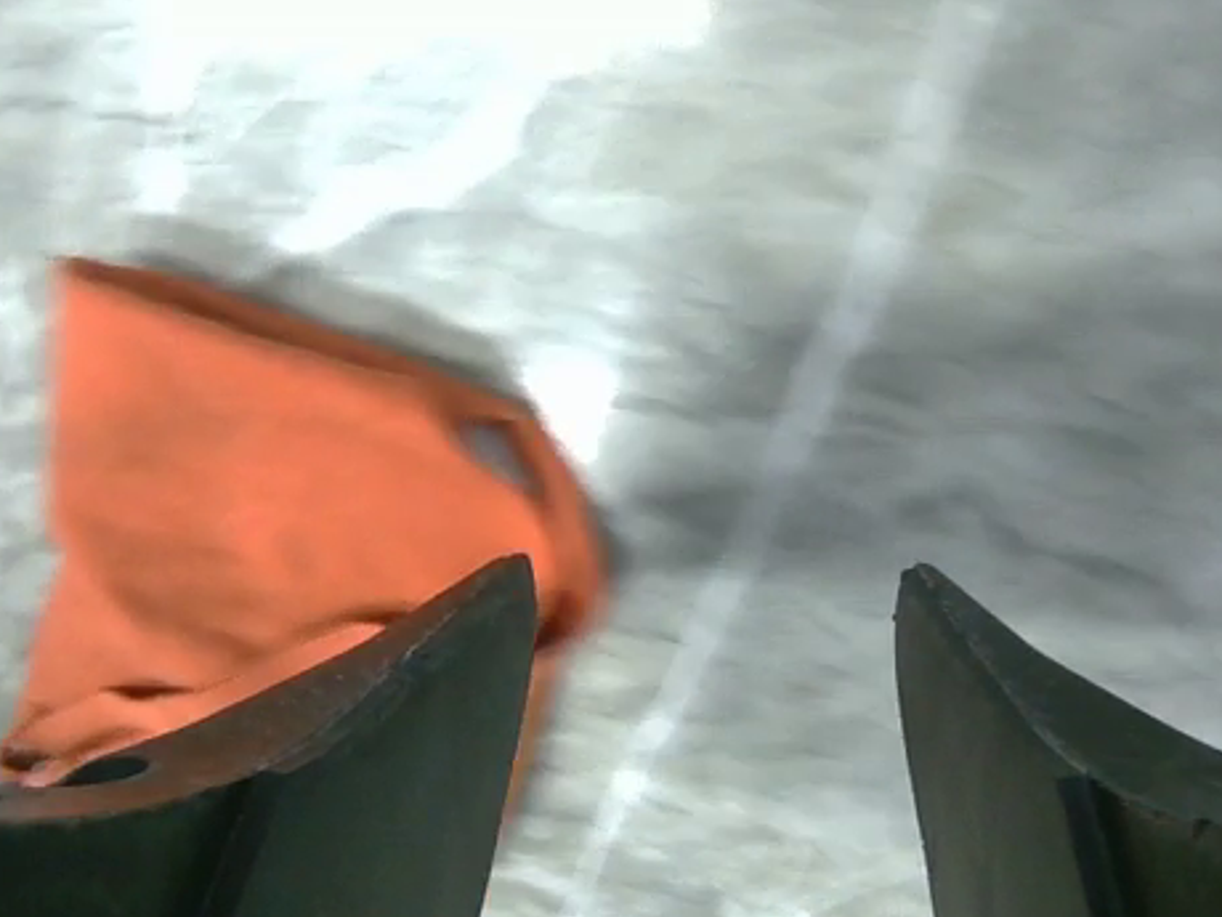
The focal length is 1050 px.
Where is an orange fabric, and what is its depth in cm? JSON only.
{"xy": [266, 477], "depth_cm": 16.8}
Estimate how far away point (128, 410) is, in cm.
16.5
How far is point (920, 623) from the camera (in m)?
0.12
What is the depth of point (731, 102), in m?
0.14
